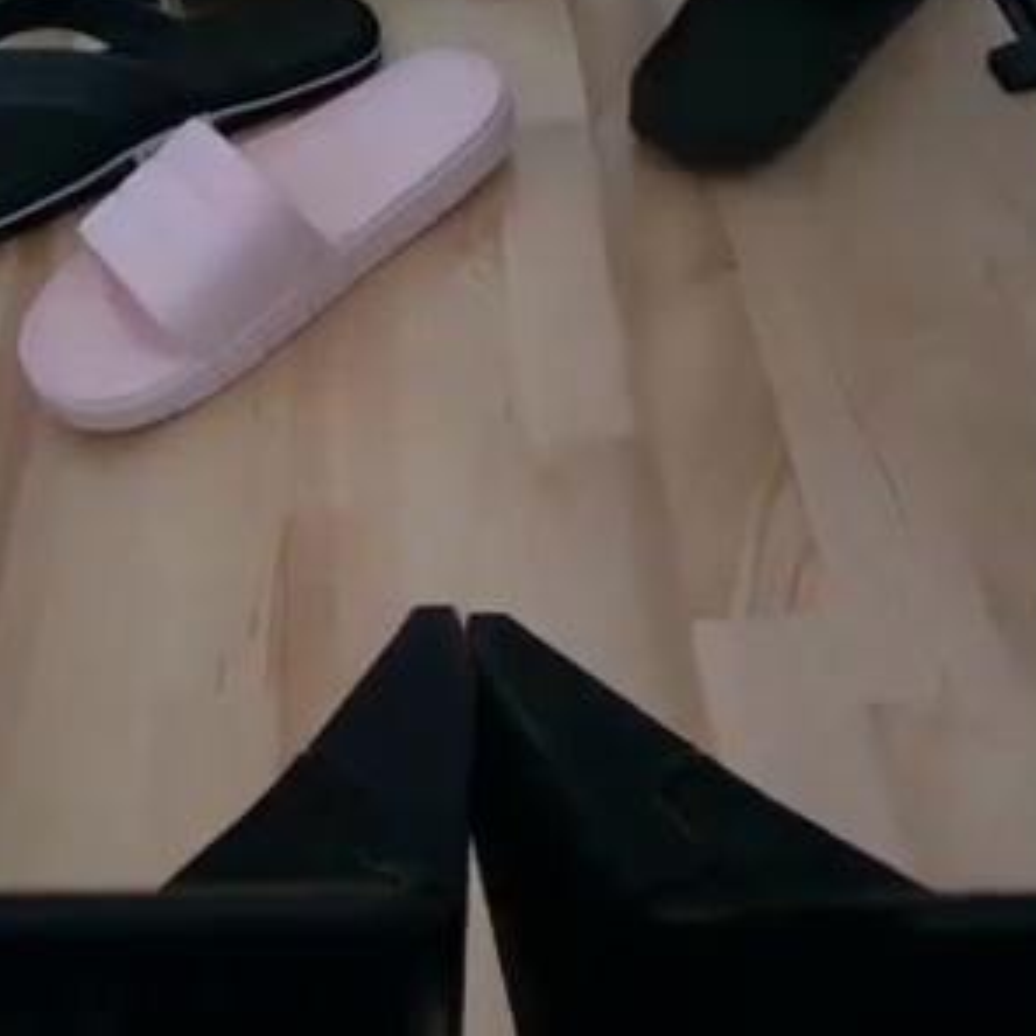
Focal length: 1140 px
If the image is rotated 180 degrees, which side of the black slide @ x=47, y=117 does the sole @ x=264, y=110 end up on: left or right?
left

From this camera angle, which side of the sole should you avoid searching to find the black slide @ x=47, y=117: left or right?
right

To centre the pink slide @ x=239, y=232 in the photo, should the pink slide @ x=239, y=232 be slid right or left, as seen from the camera?
right

